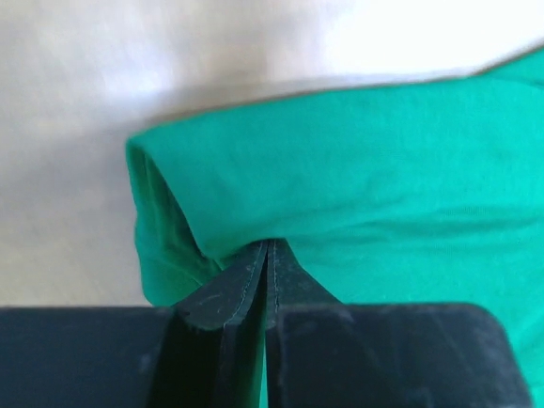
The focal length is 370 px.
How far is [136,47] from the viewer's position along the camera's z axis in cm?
12.8

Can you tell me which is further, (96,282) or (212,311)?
(96,282)

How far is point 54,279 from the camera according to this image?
0.153m

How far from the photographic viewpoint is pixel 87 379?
31 mm

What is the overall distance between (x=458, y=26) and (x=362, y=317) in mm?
147

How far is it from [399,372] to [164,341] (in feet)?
0.068

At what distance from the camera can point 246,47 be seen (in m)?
0.132

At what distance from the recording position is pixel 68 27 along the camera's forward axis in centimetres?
12.3

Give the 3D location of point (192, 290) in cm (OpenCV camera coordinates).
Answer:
(-3.3, 3.5, 15.2)

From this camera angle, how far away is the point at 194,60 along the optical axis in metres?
0.132

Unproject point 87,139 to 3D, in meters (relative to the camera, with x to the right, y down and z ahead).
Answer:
(-0.068, -0.024, 0.136)

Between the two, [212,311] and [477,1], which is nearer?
[212,311]

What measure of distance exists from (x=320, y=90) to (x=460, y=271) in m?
0.106

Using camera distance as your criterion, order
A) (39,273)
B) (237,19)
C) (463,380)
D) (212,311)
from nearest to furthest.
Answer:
(463,380) < (212,311) < (237,19) < (39,273)

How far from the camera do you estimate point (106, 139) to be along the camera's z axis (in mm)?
136

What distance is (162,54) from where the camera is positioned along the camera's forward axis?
0.426ft

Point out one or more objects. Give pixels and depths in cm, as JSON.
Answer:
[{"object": "green cloth", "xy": [402, 177], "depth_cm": 14.9}]

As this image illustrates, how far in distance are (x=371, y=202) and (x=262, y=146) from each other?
0.050 metres
